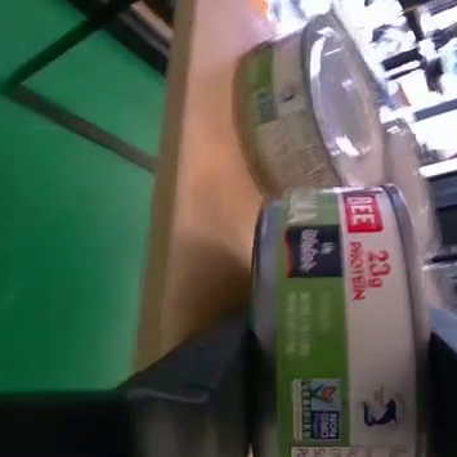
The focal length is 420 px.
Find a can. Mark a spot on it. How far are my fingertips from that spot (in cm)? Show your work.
Where the fingertips would meet: at (330, 302), depth ≈ 10.9 cm
Can: at (340, 328), depth ≈ 7.6 cm
Forward = object depth − fingertip depth = 7.6 − 10.9 = -3.3 cm
Right of the fingertips ≈ -0.1 cm
Down from the fingertips ≈ -0.1 cm
Straight-line distance = √(forward² + right² + down²) = √((-3.3)² + (-0.1)² + (-0.1)²) = 3.3 cm
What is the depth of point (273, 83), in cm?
16.3
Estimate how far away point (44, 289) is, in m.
0.230
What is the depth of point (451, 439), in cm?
7.0
